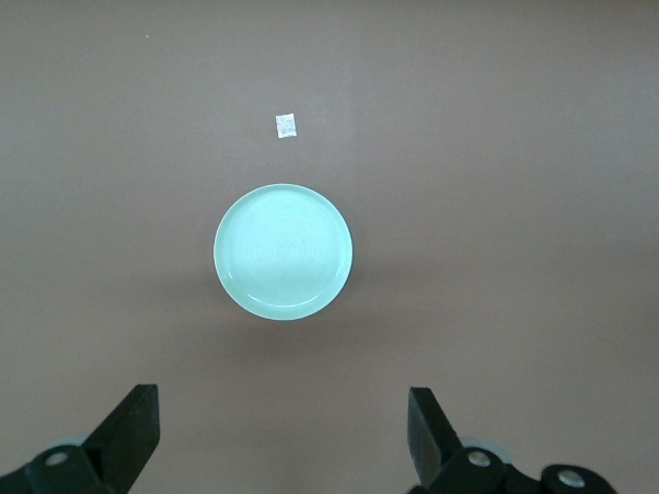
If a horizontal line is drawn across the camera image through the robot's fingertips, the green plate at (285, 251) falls above it.
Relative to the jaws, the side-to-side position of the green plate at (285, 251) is 3 centimeters to the left.
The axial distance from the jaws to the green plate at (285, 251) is 42 centimeters.
